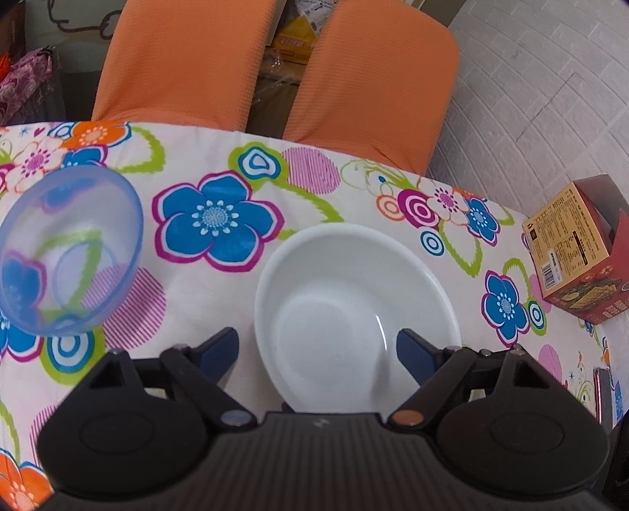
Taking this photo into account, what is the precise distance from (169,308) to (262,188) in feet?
0.372

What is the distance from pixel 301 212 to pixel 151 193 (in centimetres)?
11.3

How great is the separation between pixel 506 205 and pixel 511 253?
38.4 centimetres

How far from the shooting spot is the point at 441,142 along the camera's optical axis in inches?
33.33

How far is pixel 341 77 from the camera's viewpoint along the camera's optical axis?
549 mm

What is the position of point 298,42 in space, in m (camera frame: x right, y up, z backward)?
(-0.084, 0.684, -0.727)

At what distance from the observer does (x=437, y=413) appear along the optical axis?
0.204 ft

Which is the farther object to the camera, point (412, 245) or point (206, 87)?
point (206, 87)

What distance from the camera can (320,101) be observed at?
0.577 metres

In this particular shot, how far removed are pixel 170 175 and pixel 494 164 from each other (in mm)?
740

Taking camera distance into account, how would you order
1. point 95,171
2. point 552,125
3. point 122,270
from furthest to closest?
point 552,125
point 122,270
point 95,171

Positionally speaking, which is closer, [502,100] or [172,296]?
[172,296]

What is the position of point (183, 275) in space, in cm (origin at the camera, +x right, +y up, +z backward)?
(-8.4, -0.8, -16.1)

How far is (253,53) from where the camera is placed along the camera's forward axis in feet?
1.498

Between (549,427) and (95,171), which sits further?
(95,171)

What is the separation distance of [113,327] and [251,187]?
13.9 cm

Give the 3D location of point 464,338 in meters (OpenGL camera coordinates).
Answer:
(0.114, -0.063, -0.214)

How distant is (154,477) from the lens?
3.6cm

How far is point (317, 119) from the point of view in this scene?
1.989 ft

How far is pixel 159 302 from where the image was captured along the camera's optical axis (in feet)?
0.484

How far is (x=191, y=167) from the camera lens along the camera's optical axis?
7.89 inches

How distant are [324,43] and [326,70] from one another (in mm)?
63

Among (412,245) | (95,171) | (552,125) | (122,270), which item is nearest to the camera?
(95,171)
